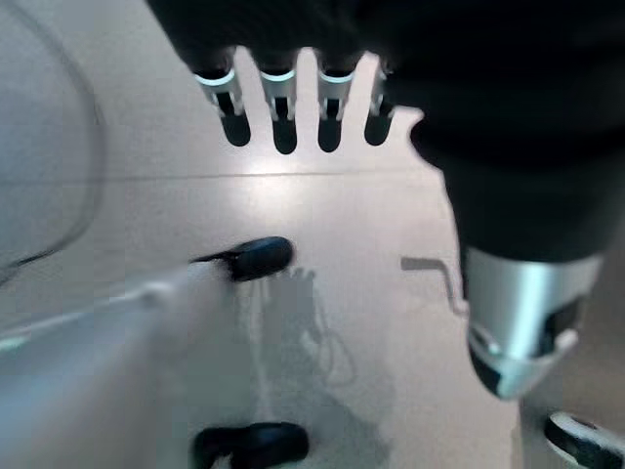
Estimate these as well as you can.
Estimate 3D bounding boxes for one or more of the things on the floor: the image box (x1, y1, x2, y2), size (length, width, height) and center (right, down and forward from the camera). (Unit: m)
- black shoe: [190, 236, 294, 282]; [0.171, 0.066, 0.026]; [-0.120, 0.050, 0.548] m

